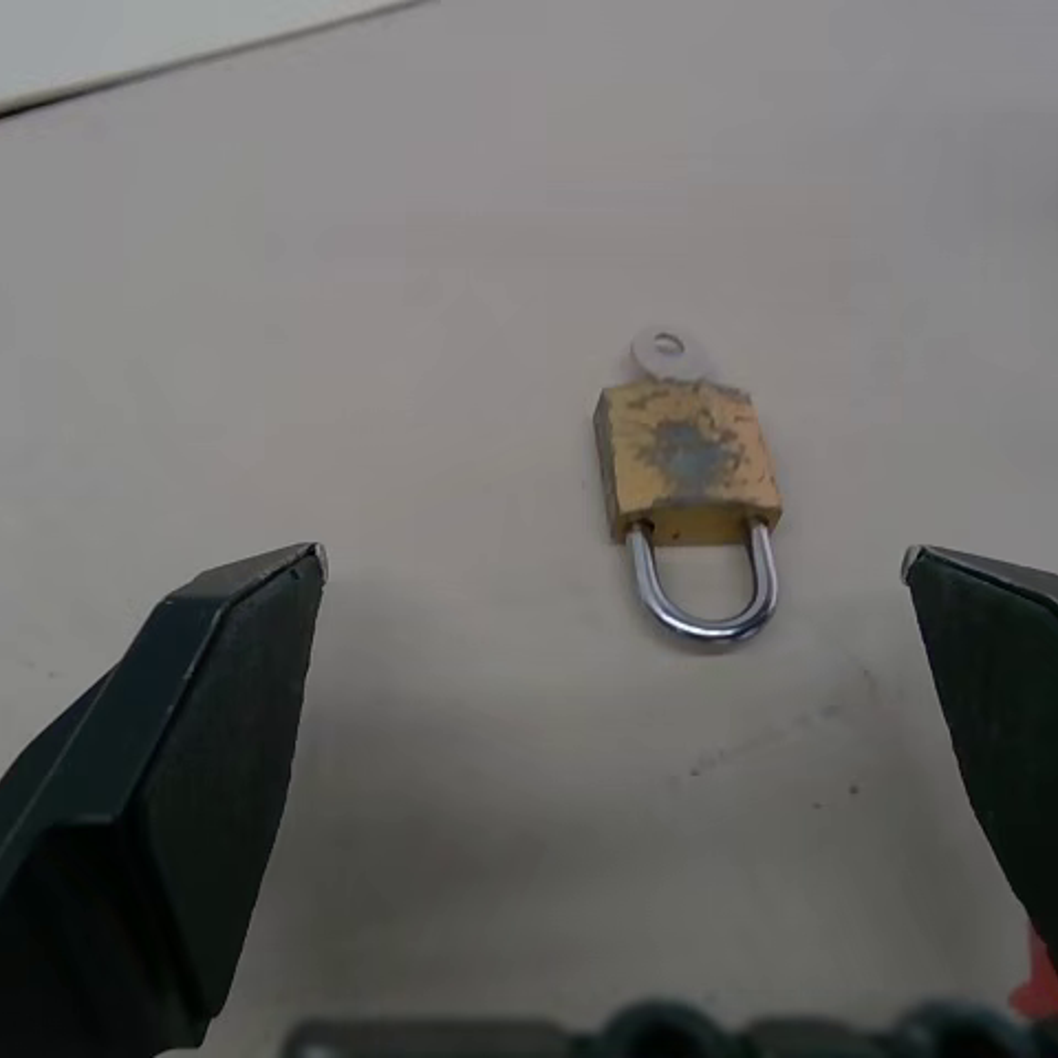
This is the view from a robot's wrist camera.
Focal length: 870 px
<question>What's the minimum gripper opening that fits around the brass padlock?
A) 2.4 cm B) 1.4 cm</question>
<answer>A</answer>
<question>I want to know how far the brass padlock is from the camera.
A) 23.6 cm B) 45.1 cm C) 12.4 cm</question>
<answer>C</answer>
